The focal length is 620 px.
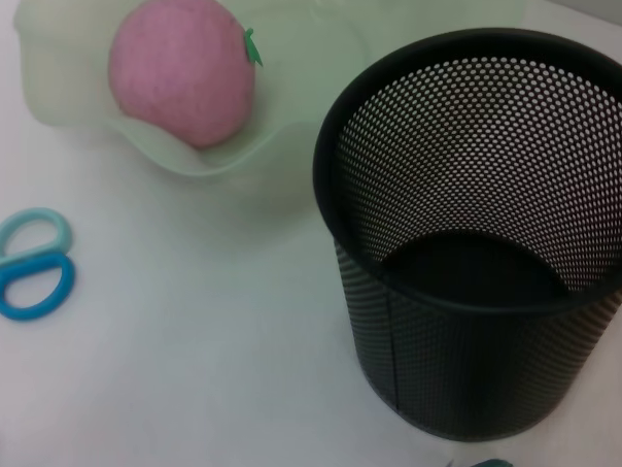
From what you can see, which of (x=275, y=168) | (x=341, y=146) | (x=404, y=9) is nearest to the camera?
(x=341, y=146)

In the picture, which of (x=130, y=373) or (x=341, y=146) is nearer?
(x=341, y=146)

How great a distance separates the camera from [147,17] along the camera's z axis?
25.3 cm

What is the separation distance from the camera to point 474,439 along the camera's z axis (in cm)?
20.5

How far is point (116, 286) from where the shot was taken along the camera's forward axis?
26.1 centimetres

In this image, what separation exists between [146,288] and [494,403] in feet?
0.48

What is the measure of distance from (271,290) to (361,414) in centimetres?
6.2

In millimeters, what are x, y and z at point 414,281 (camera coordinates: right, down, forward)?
(39, 18, 237)

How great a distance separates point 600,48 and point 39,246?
273 mm

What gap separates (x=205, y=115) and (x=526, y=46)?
0.445 feet

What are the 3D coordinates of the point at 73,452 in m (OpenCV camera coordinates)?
(-0.084, 0.078, 0.225)

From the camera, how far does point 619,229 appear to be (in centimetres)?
17.1

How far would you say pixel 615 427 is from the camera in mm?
205

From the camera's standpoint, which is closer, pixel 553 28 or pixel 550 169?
pixel 550 169

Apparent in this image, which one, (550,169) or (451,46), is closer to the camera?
(451,46)

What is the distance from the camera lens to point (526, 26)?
316mm

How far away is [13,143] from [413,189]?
0.21 meters

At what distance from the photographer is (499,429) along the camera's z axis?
19.7 centimetres

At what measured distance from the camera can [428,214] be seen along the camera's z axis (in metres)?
0.23

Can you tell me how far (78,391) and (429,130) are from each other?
16.0cm

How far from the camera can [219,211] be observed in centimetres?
27.5

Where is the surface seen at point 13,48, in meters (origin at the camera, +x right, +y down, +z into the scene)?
(-0.167, -0.104, 0.359)

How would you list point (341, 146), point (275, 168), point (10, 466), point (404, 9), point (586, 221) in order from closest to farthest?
point (341, 146)
point (586, 221)
point (10, 466)
point (275, 168)
point (404, 9)
